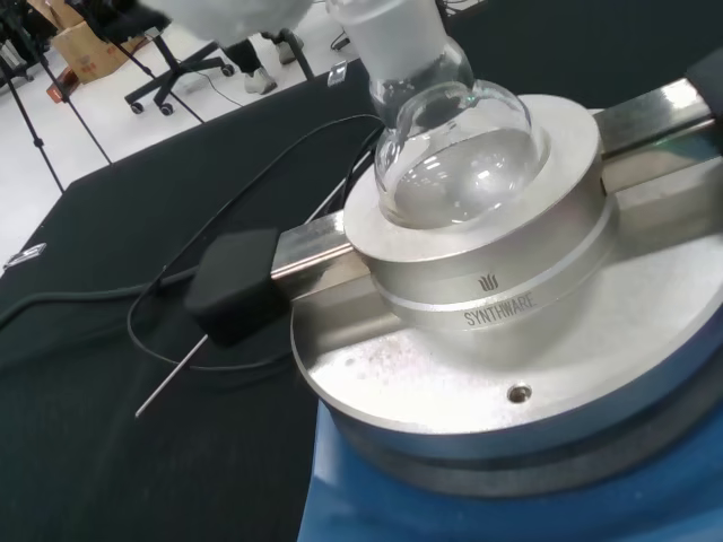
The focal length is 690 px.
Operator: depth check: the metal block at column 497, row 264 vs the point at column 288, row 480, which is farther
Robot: point at column 288, row 480
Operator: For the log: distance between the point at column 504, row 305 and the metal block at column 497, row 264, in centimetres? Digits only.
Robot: 1.3
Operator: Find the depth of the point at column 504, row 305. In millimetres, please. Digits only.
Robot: 184
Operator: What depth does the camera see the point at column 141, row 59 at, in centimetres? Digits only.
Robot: 364.1
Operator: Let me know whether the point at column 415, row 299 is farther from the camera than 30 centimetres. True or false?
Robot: false
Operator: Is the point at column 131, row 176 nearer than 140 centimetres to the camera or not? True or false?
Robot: true
